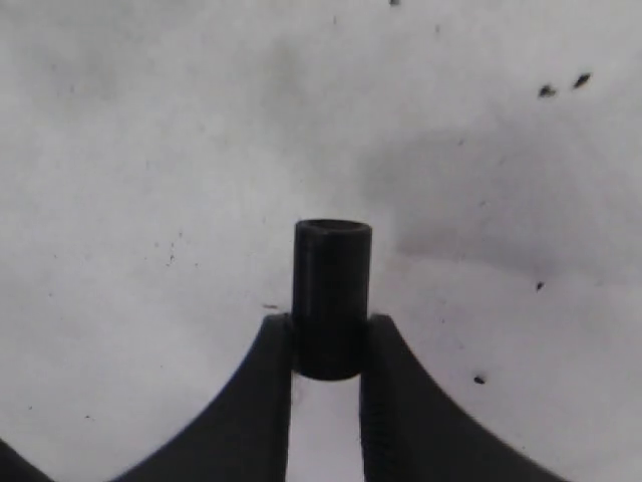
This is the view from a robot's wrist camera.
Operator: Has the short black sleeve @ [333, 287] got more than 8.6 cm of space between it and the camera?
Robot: yes
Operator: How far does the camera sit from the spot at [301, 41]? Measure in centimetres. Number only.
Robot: 15.1
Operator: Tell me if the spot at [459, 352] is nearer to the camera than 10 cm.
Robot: no
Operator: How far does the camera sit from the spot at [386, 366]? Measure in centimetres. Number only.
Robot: 9.3
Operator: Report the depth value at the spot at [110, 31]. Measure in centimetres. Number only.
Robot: 15.7
